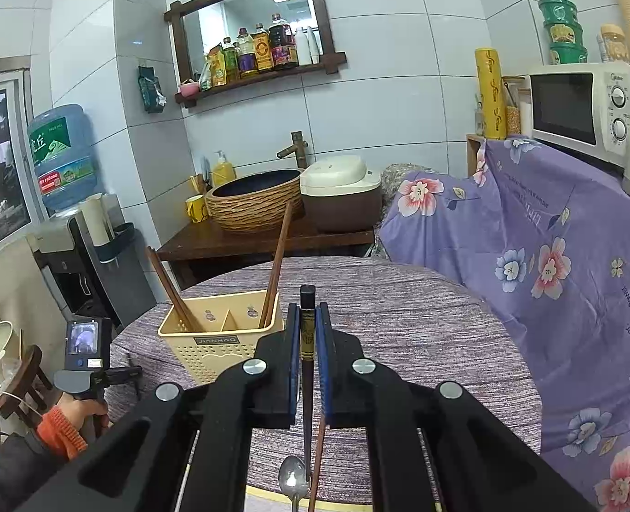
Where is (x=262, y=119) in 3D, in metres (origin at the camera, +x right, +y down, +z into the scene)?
(-0.230, -0.599, 1.126)

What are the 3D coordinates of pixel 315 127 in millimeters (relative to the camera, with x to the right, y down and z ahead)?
(4, -551, 1125)

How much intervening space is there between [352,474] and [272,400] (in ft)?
0.932

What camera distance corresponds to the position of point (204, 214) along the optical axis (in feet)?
3.929

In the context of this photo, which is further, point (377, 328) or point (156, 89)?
point (156, 89)

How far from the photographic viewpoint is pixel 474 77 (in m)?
0.919

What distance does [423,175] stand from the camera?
0.802 metres

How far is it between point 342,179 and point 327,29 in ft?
2.400

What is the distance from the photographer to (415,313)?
46.6 centimetres

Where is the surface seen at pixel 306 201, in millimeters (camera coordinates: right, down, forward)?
(-26, -159, 821)

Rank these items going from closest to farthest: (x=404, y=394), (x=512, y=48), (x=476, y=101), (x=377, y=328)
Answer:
(x=404, y=394) → (x=377, y=328) → (x=512, y=48) → (x=476, y=101)

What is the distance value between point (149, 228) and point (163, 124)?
0.461m

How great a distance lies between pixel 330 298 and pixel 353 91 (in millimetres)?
913

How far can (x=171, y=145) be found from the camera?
42.03 inches

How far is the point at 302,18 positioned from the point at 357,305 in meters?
1.177

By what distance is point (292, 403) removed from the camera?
6.7cm

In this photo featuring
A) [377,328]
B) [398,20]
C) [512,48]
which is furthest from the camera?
[398,20]

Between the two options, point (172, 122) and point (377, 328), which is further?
point (172, 122)

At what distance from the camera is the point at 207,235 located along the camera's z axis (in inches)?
39.82

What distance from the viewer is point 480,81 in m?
0.779

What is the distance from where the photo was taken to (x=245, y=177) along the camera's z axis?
1.143m

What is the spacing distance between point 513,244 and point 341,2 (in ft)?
3.807

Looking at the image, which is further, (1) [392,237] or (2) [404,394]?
(1) [392,237]
